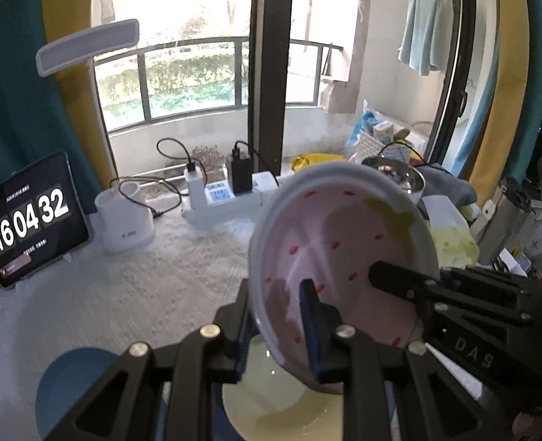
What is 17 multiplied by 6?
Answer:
17 multiplied by 6 is 102.
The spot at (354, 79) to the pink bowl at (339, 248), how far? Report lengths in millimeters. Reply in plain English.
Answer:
About 2310 millimeters, straight-line.
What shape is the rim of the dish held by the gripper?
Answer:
Its rim is round, though it looks oval from this angle.
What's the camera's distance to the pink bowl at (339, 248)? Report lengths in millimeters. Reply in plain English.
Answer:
Maybe 155 millimeters.
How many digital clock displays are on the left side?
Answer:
Just one.
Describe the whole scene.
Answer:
A black gripper holds a dish with a pink inside and small red marks above a light-coloured table, with other round dishes below it. A power strip with plugs and cables sits near the back, along with assorted household items. Behind them is a bright window with a railing outside, framed by teal and mustard curtains.
